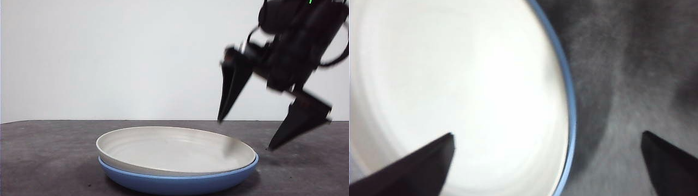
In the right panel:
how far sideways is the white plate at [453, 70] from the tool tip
Just about 6.7 centimeters left.
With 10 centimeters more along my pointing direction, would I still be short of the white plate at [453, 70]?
No.
